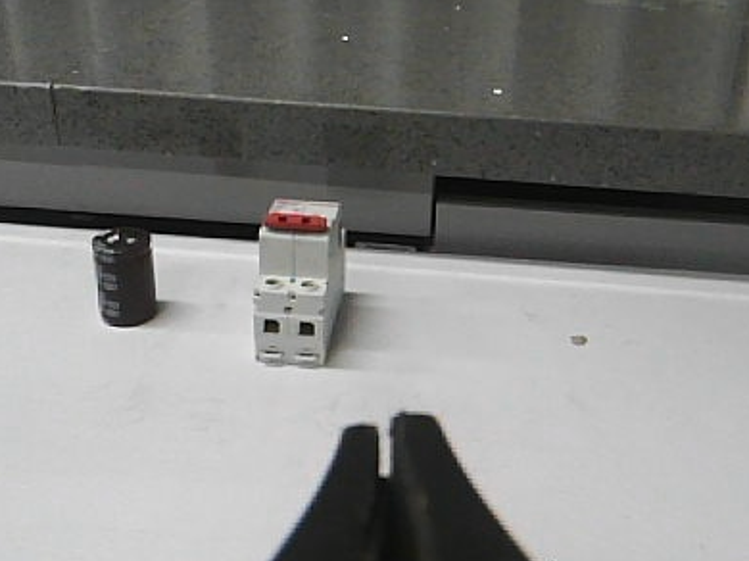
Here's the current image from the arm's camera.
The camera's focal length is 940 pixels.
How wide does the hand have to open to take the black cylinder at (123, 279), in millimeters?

About 29mm, judging by the image.

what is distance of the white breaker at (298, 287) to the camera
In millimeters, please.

465mm.

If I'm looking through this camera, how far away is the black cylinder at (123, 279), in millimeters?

490mm from the camera.

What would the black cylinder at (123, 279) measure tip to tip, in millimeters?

Roughly 52mm.

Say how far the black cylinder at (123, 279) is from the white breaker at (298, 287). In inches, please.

Roughly 3.8in.

